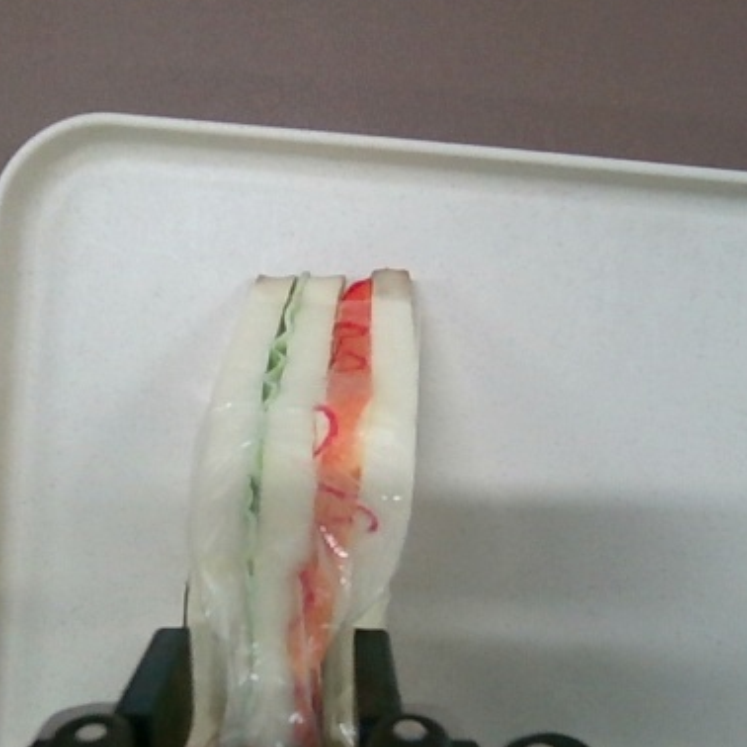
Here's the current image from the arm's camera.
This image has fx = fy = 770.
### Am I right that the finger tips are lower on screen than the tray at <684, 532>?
Yes.

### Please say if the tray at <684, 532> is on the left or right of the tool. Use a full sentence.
To center on the tray at <684, 532>, the arm must translate right.

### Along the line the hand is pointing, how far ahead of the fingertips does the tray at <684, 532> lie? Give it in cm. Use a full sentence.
The fingertips would come level with the tray at <684, 532> after a forward move of 6.7 centimetres.

